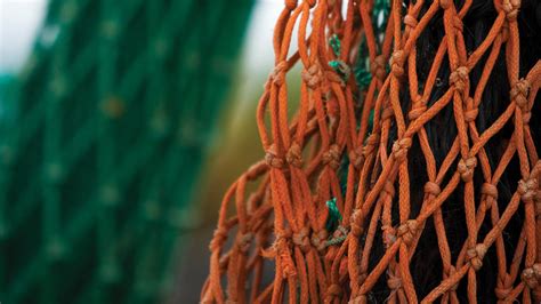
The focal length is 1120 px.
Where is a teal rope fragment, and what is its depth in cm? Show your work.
Pixel: (332, 215)
Endpoints: (332, 231), (333, 198)
Size in the image = sqrt((333 - 332)**2 + (231 - 198)**2) = 33 px
True size ~ 2.8 cm
Distance from the camera = focal length * true size / size in the image = 1120 * 2.8 / 33 = 95.0 cm
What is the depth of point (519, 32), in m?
0.899
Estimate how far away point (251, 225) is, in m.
1.016
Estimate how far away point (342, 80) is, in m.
0.950
